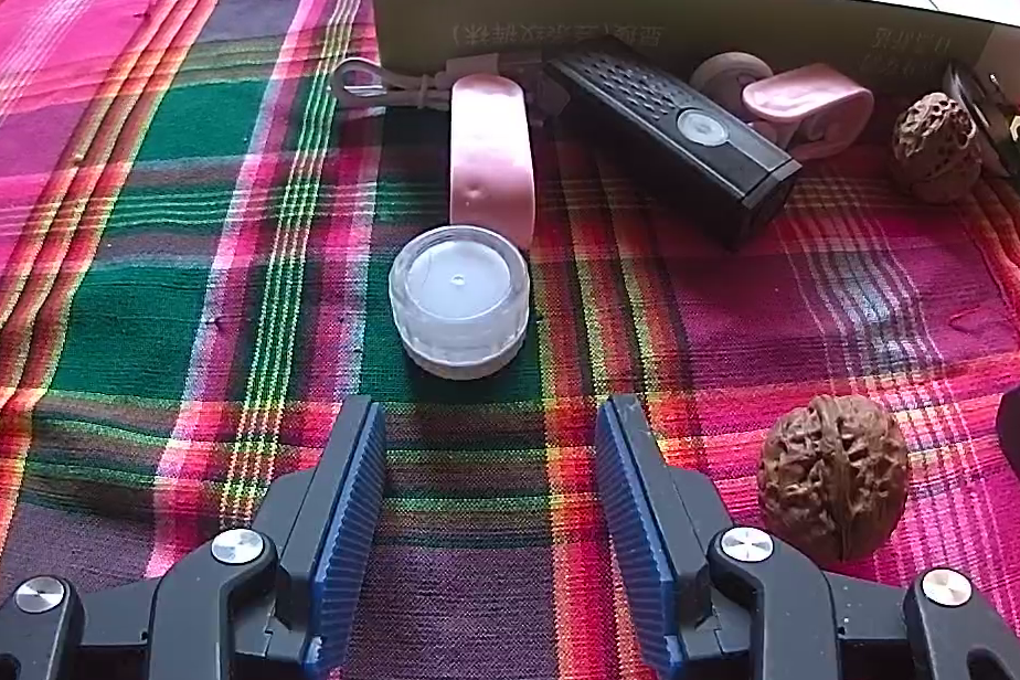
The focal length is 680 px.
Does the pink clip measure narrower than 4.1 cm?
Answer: Yes.
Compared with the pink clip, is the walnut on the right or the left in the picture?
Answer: Right.
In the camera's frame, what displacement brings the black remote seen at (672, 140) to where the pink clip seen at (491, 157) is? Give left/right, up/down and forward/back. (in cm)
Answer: Left: 4.1 cm, down: 0.5 cm and back: 0.4 cm.
